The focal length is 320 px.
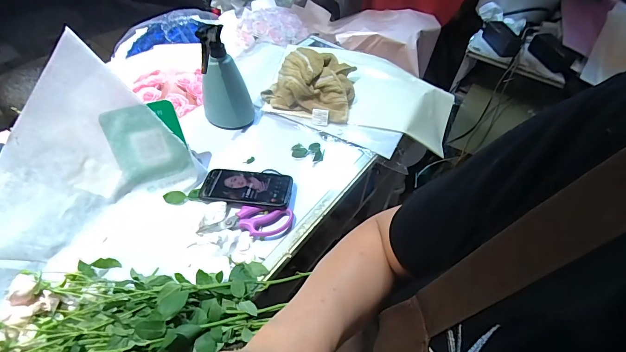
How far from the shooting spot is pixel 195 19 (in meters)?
1.314

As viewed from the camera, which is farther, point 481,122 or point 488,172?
point 481,122

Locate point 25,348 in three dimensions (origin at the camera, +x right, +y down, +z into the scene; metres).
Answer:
(-0.338, 0.204, 0.379)

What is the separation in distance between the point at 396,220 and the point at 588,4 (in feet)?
4.021

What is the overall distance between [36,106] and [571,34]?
1.325 meters

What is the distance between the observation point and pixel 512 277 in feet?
0.614

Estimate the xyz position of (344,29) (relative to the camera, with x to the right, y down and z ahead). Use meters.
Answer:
(0.098, -0.451, 0.993)

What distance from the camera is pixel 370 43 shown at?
0.963m

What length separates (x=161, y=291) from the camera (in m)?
0.431

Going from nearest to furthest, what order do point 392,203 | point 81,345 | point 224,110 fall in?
point 81,345
point 224,110
point 392,203

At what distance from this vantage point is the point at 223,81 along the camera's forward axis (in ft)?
2.029

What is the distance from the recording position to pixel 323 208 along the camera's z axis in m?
0.580

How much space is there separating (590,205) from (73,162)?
0.624 metres

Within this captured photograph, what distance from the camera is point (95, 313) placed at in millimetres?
418

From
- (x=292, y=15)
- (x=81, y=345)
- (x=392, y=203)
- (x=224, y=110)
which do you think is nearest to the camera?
(x=81, y=345)

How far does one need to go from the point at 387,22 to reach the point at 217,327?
3.155 feet

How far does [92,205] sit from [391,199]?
3.564 feet

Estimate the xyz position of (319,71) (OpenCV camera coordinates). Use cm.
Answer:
(1.4, -22.6, 69.7)

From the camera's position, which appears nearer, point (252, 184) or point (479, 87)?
point (252, 184)

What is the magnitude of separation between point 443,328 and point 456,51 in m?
1.480

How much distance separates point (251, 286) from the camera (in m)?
0.464

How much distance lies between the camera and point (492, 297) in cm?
19.5

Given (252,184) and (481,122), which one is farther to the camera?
(481,122)
